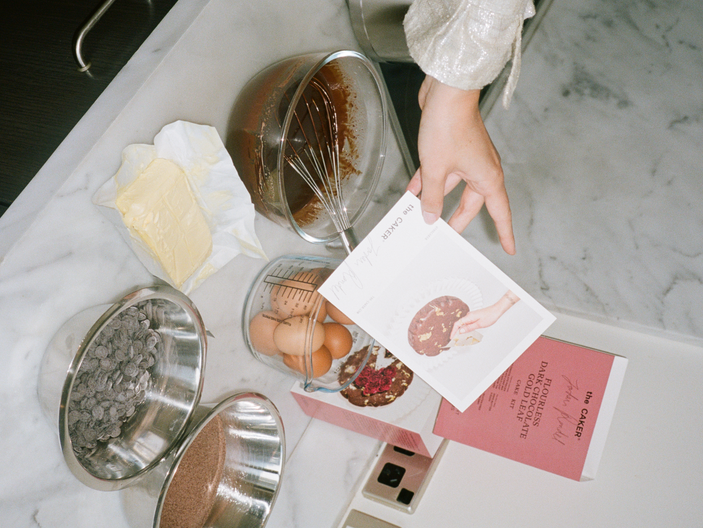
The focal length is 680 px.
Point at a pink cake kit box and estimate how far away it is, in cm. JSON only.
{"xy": [544, 410], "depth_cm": 68.4}
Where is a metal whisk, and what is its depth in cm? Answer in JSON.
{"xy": [321, 156], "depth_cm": 63.5}
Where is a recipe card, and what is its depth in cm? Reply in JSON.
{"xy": [435, 302], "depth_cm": 64.9}
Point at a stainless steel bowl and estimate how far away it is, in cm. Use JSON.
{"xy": [158, 397], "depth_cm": 53.8}
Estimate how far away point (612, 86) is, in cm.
91.5
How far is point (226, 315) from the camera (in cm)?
64.7
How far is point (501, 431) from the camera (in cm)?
68.5
